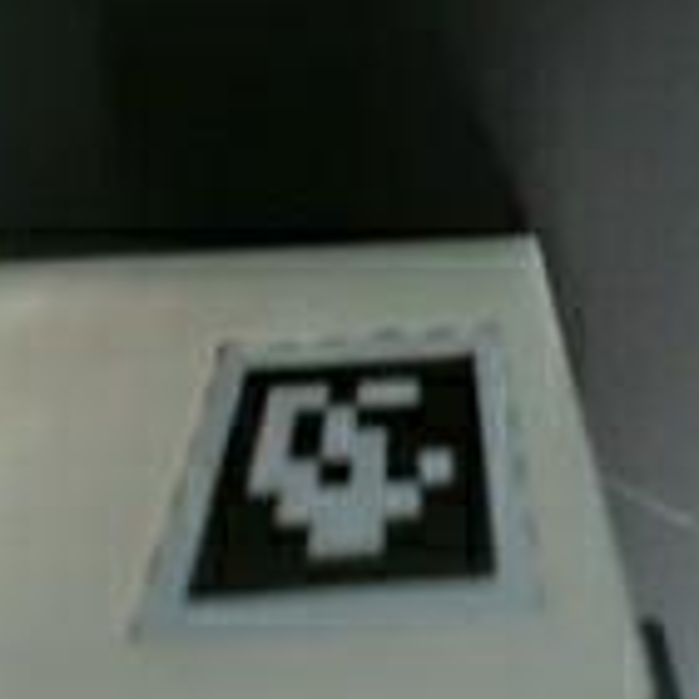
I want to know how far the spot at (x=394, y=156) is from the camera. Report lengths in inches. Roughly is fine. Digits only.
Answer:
3
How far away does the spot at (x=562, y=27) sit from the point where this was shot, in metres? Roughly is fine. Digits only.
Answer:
0.08
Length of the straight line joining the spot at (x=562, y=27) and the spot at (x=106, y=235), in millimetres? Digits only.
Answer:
50
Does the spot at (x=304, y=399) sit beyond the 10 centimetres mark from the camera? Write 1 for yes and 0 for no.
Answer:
0
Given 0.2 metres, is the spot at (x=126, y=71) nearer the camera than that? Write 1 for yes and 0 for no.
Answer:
1
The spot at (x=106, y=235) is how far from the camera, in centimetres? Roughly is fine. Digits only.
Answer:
9
